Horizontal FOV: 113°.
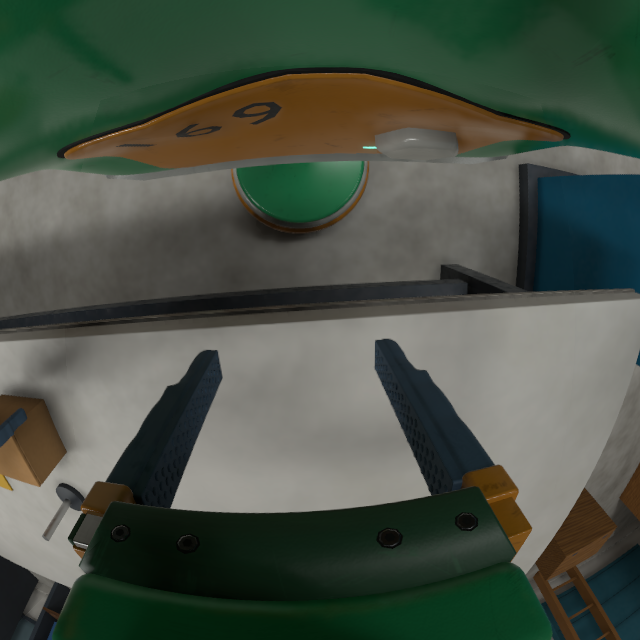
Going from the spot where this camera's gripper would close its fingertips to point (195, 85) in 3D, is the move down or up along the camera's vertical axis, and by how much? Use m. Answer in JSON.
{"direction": "up", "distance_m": 0.061}

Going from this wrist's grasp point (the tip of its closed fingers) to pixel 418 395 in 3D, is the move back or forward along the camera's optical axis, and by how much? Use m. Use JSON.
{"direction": "back", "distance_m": 0.056}

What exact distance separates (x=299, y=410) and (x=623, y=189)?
1017mm

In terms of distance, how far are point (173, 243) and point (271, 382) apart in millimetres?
853

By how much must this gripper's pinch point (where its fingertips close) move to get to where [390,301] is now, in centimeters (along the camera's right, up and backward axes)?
(10.3, 4.4, -24.5)

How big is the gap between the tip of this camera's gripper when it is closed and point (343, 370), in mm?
228

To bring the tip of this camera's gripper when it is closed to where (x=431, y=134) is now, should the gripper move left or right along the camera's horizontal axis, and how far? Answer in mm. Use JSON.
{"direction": "right", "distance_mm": 47}

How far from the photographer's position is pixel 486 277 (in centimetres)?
87.4

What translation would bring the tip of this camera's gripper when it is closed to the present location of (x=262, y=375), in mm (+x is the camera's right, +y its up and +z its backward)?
(-57, -46, -217)

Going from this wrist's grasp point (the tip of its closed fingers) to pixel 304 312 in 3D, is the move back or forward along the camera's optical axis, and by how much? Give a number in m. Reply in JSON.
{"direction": "forward", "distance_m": 0.232}

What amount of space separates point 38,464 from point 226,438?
12.81 inches

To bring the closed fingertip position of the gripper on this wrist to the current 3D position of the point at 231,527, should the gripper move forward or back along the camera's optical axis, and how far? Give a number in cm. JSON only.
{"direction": "back", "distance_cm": 11.5}

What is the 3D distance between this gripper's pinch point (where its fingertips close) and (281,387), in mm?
235

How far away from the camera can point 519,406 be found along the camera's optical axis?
430 mm

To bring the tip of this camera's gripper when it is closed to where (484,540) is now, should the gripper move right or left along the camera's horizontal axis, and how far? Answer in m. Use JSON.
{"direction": "right", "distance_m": 0.041}

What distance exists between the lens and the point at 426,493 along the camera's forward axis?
1.554 feet

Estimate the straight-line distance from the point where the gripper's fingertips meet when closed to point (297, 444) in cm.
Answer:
29.4

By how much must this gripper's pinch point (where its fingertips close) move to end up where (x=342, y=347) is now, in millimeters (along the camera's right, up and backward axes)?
(38, -12, -211)

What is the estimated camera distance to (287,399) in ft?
1.299

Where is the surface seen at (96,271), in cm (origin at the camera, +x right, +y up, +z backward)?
(-85.6, 18.6, -103.1)
